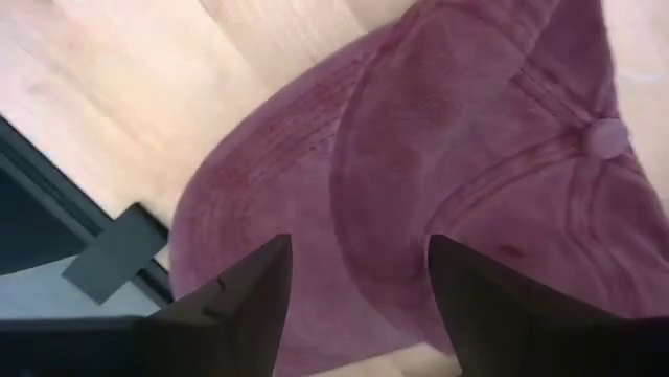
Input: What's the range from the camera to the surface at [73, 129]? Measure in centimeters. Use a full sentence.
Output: The depth of the surface at [73, 129] is 16.4 centimeters.
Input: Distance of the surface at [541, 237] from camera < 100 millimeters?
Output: no
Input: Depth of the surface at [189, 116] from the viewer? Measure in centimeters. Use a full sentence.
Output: The surface at [189, 116] appears at a camera distance of 16.2 centimeters.
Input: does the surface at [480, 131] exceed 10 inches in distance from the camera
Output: no
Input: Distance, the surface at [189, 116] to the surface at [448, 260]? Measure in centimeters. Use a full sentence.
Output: The direct distance between the surface at [189, 116] and the surface at [448, 260] works out to 13.4 centimeters.
